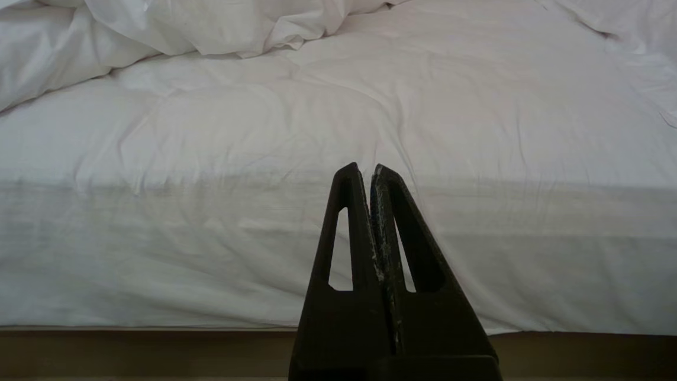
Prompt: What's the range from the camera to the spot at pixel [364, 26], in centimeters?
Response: 71.9 cm.

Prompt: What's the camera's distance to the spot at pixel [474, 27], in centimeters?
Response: 69.7 cm.

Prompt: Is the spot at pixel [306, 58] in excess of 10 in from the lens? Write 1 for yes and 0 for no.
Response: 1

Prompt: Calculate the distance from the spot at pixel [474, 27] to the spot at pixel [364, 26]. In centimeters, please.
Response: 20.2 cm.

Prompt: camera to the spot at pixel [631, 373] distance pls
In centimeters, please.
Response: 70.0 cm.

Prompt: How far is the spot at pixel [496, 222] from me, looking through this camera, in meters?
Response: 0.400 m.

